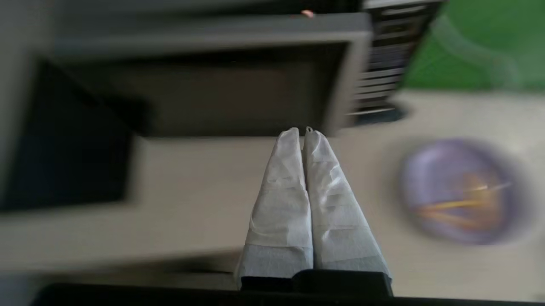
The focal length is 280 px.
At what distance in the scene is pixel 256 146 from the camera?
554 millimetres

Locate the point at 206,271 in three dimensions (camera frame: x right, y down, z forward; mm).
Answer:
(-119, 209, 485)

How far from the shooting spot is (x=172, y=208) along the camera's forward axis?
0.527 metres

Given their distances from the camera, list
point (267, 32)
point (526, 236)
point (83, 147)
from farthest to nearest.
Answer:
1. point (83, 147)
2. point (526, 236)
3. point (267, 32)

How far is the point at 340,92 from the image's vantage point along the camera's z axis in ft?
1.205

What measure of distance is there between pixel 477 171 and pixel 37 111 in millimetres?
956

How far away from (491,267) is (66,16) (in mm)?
727

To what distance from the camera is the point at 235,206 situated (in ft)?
1.692

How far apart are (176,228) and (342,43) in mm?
422

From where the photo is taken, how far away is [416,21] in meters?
0.325

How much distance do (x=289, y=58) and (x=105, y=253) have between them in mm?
484

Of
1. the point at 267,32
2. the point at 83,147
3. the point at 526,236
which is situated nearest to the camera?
the point at 267,32

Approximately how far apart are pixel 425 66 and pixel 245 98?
39.0 centimetres

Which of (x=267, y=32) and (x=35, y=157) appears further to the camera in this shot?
(x=35, y=157)

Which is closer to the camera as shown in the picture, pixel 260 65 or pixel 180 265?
pixel 260 65

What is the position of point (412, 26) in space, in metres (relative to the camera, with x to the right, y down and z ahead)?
(0.169, -0.155, 0.333)

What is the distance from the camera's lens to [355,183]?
513 millimetres

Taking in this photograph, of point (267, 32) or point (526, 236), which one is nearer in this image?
point (267, 32)

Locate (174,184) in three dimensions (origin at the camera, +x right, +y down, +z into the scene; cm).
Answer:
(-19.5, 6.1, 54.3)

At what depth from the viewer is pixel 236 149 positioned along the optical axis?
1.824 ft

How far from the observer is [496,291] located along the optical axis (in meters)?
0.439

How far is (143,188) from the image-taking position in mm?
547

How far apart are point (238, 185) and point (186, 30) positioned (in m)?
0.297
